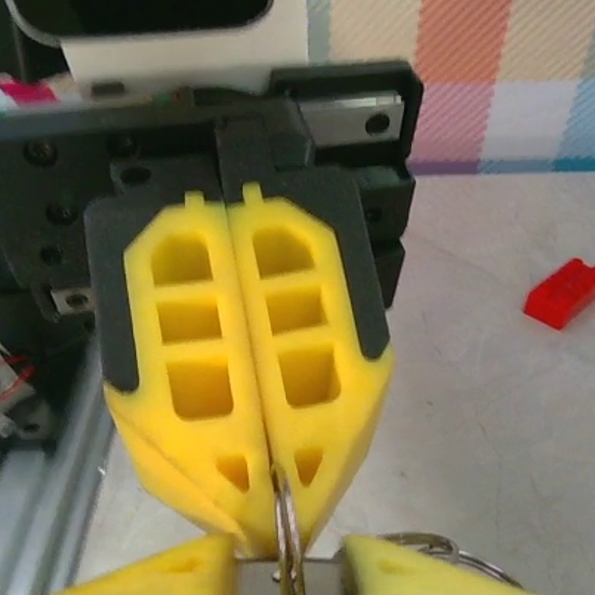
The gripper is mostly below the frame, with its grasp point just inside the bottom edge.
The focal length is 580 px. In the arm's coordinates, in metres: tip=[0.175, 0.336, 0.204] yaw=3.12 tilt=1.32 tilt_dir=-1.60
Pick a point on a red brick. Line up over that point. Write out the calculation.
Red brick: pixel (567, 293)
Going straight down, the gripper lands at: (289, 566)
Gap right in the picture ≈ 0.208 m
Gap up in the picture ≈ 0.299 m
Picture right, in the arm's axes = (cos(yaw), sin(yaw)) = (cos(3.12), sin(3.12)) = (-1.000, 0.022)
Picture up, in the arm's axes = (-sin(yaw), cos(yaw)) = (-0.022, -1.000)
Move = gap right * picture right + gap up * picture up = 0.208 * (-1.000, 0.022) + 0.299 * (-0.022, -1.000) = (-0.215, -0.294) m
Goal = tip + move = (0.175, 0.336) + (-0.215, -0.294) = (-0.040, 0.042) m
Length of the move = sqrt((-0.215)^2 + (-0.294)^2) = 0.364 m
Already lined up (within 0.02 m)? 0.364 >= 0.02, so no
